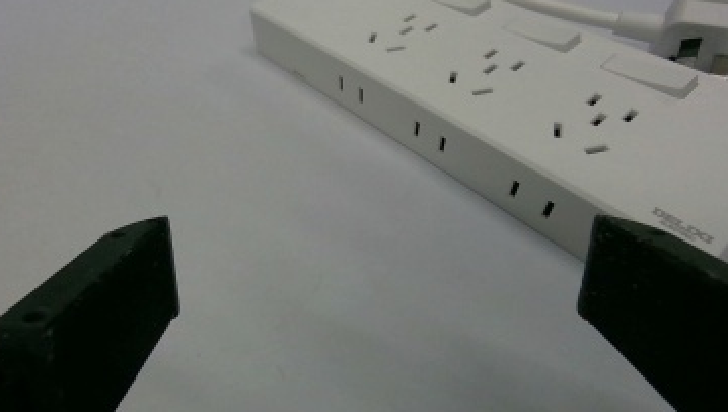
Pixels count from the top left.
the plug located at (710, 29) range from camera:
18cm
point (651, 248) range from camera:
8cm
point (151, 378) range from camera:
12cm
